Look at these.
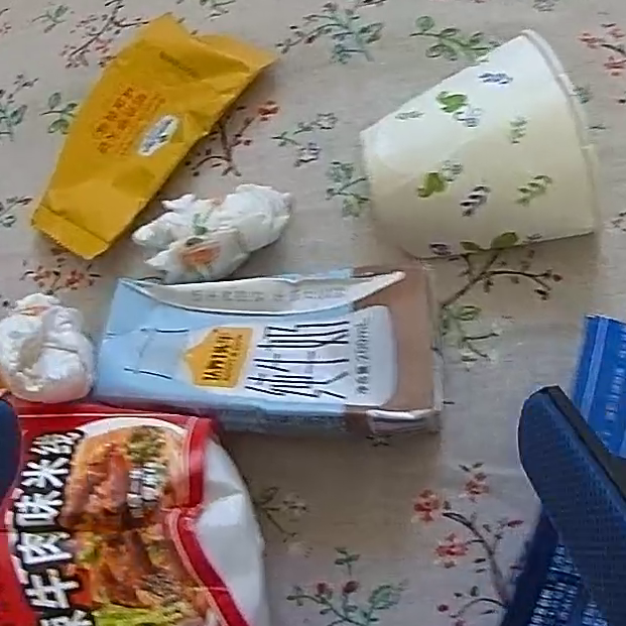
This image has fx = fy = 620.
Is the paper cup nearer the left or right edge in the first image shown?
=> Right
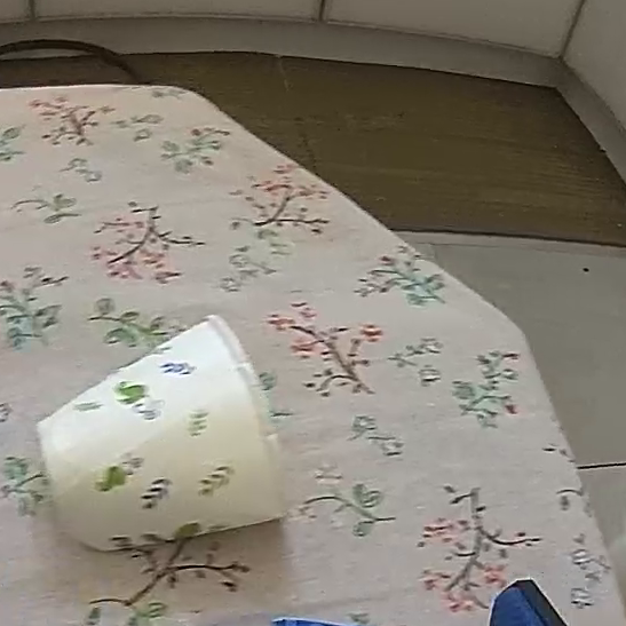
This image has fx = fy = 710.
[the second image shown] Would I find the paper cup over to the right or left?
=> Left
